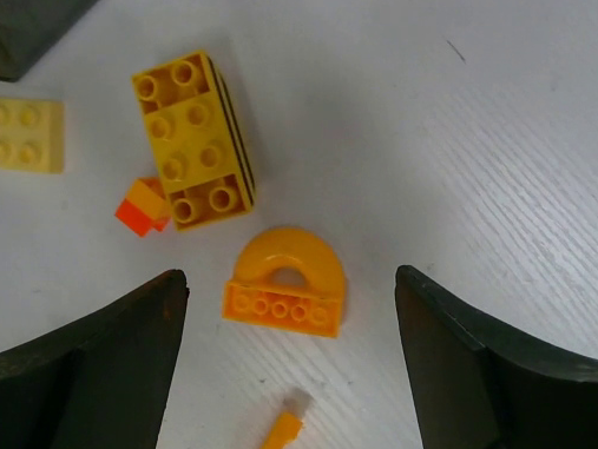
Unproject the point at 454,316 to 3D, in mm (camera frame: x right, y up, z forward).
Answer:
(33, -20, 98)

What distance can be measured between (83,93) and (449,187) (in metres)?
0.160

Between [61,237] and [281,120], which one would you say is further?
[61,237]

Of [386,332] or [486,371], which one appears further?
[386,332]

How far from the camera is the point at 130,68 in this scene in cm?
19.7

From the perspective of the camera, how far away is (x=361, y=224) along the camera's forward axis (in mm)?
184

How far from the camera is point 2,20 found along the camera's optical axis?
0.170 m

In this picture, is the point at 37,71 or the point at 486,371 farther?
the point at 37,71

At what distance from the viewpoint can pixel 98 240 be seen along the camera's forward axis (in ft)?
0.695

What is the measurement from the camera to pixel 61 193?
213 millimetres

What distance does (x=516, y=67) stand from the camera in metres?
0.164

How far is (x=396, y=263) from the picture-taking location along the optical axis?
0.601 feet

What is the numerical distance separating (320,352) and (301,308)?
0.023 metres

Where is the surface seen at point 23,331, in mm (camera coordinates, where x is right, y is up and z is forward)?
(-135, -52, 228)

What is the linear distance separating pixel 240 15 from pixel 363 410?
16.9cm

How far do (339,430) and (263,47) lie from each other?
161 millimetres

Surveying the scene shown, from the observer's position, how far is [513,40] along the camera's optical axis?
0.163 meters

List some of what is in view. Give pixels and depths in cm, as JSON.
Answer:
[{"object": "yellow-orange brick", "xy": [192, 142], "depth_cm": 17.5}]
